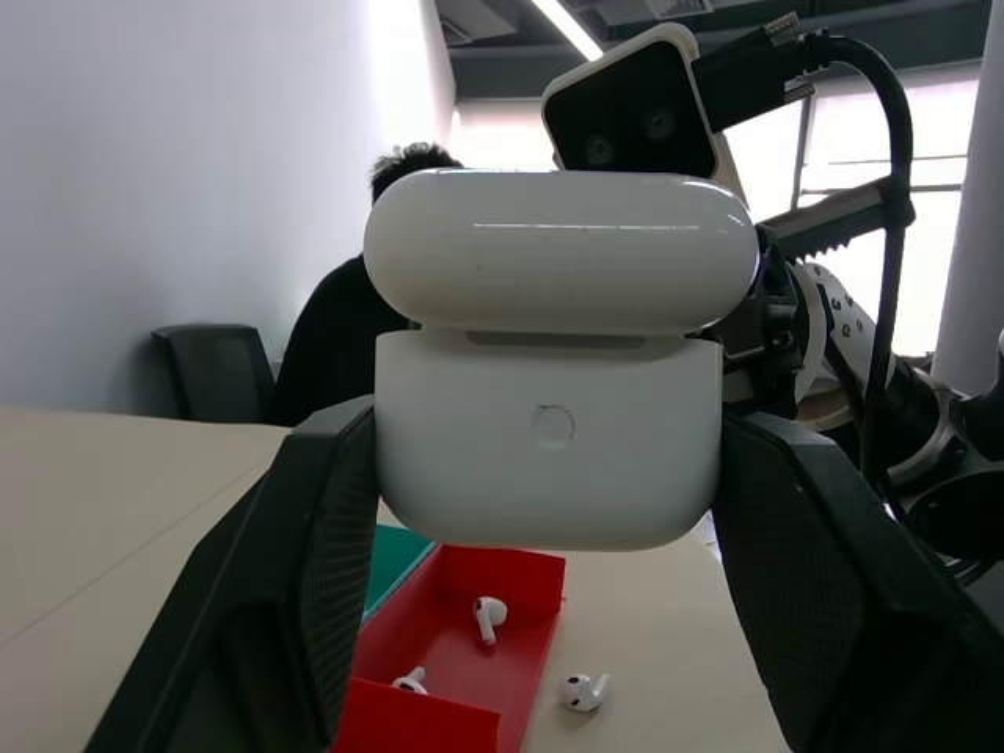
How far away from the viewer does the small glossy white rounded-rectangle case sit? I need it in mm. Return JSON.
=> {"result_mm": 87}
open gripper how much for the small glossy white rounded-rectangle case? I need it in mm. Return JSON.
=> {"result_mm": 50}
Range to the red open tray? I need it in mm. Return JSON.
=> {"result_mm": 345}
